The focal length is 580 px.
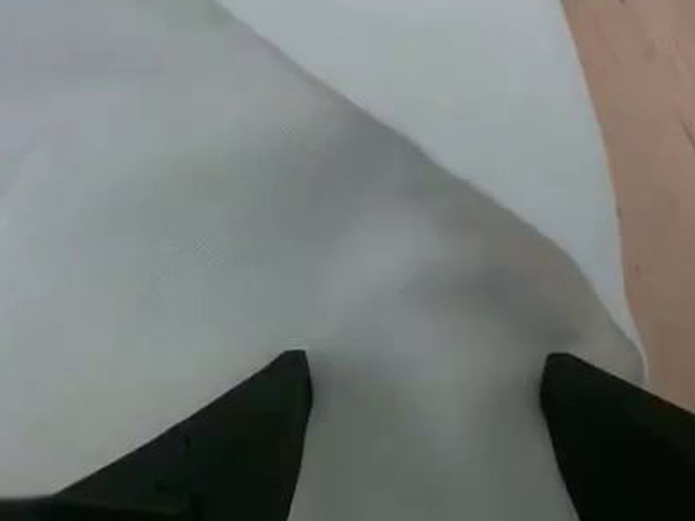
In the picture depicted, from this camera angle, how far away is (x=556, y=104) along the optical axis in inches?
4.14

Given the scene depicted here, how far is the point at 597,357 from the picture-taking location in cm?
10.0

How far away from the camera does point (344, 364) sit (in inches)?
4.22

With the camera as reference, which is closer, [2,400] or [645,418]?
[645,418]

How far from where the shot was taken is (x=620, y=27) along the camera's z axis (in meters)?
0.106

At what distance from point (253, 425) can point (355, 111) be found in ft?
0.205

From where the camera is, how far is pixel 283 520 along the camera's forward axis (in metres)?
0.088

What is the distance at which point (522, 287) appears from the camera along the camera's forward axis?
0.105 metres

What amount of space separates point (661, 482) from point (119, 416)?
8.6cm

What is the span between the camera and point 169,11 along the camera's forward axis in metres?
0.111

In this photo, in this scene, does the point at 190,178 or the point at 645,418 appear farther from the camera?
the point at 190,178

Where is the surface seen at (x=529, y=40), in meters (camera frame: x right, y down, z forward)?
(0.034, -0.041, 0.109)

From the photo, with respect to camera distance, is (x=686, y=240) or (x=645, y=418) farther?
(x=686, y=240)

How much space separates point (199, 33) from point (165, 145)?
0.023 meters

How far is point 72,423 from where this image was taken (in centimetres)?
10.2

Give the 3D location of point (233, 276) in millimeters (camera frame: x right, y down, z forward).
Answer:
(-21, 3, 110)

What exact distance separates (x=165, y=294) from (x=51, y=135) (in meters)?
0.035
